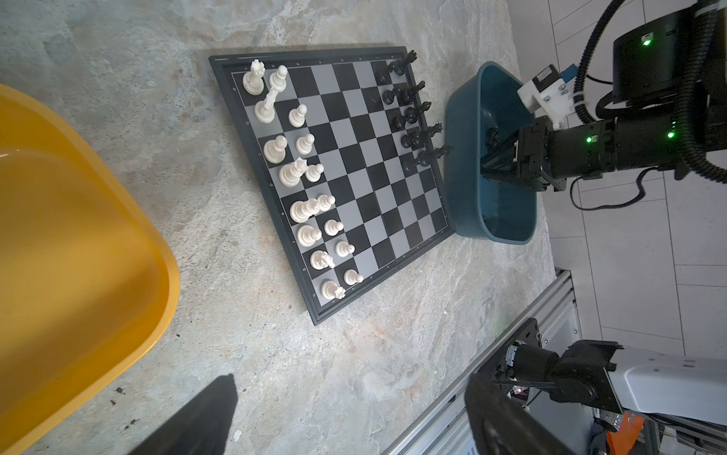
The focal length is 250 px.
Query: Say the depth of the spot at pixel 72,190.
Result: about 18.2cm
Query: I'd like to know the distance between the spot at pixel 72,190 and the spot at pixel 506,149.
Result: about 47.2cm
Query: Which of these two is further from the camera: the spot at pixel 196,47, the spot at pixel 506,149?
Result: the spot at pixel 506,149
